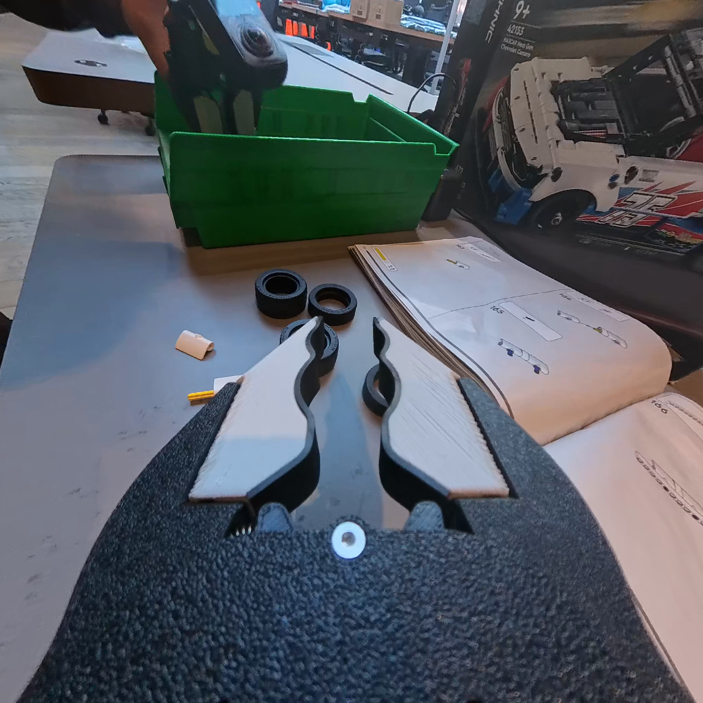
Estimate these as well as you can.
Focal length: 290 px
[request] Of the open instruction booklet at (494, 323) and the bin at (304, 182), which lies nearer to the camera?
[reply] the open instruction booklet
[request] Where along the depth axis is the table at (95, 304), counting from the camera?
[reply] 0.234 meters
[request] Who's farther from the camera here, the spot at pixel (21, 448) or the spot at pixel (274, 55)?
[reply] the spot at pixel (274, 55)
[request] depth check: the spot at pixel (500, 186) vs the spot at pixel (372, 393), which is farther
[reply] the spot at pixel (500, 186)
